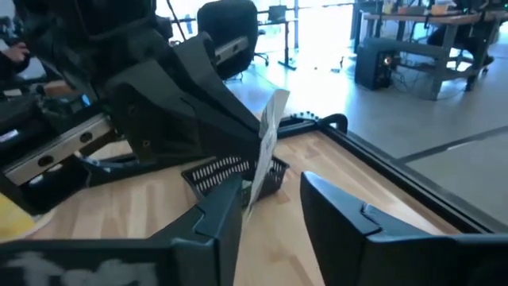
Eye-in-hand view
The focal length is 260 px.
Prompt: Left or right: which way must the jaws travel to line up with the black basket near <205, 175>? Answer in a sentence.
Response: Relative to the gripper, the black basket near <205, 175> is on the left.

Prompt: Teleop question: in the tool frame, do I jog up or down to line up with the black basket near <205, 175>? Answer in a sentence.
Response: To aim directly at the black basket near <205, 175>, the end effector must shift, in its own frame, down.

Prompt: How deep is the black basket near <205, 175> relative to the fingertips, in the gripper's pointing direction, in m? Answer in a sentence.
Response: The axial distance from the jaws to the black basket near <205, 175> is 0.32 metres.

